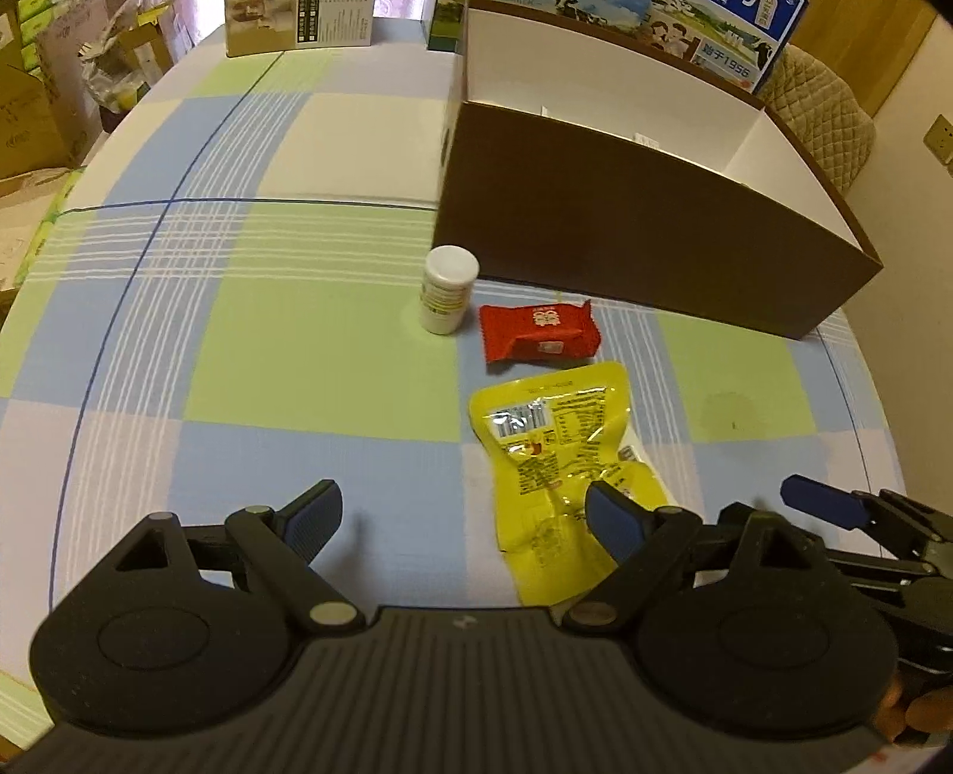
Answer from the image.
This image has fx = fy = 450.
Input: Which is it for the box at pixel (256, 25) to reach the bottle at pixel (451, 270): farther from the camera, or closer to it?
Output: closer
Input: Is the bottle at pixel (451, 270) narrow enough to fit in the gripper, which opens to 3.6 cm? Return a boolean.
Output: true
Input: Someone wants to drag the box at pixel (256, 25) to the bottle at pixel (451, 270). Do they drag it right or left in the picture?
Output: right
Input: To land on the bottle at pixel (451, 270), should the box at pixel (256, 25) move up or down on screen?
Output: down
